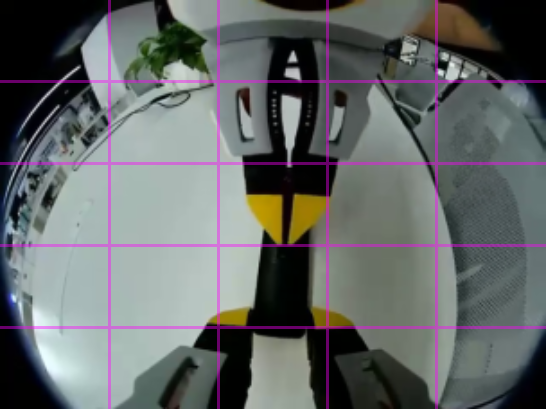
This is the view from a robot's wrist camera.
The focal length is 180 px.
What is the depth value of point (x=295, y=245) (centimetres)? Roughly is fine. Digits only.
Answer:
14
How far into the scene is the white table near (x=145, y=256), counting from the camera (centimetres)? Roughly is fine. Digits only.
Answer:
15
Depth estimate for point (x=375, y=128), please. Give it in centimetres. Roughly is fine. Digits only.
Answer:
24
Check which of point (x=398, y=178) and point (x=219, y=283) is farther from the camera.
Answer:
point (x=398, y=178)
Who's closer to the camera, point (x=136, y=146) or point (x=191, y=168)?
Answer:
point (x=191, y=168)
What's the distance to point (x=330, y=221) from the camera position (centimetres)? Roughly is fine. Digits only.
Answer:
16
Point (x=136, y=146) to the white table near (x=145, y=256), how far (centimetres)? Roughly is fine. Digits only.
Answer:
28
